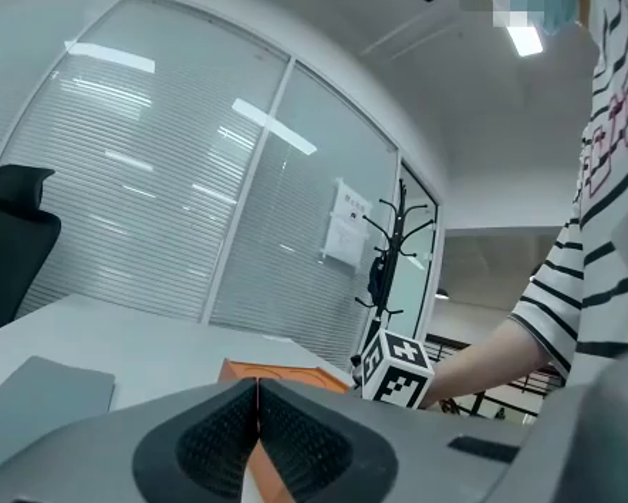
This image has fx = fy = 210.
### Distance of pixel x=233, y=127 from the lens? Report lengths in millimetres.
around 923 mm

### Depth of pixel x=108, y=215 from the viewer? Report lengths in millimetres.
around 579 mm

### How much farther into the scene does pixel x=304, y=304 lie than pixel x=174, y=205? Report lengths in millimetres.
around 419 mm

